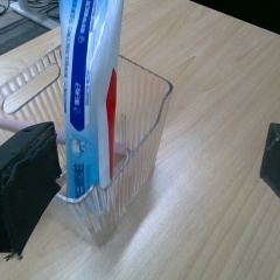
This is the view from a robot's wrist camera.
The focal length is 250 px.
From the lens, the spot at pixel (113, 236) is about 22.0 cm away.
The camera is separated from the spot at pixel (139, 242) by 21.8 cm.
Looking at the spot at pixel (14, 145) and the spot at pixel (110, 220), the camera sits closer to the spot at pixel (14, 145).
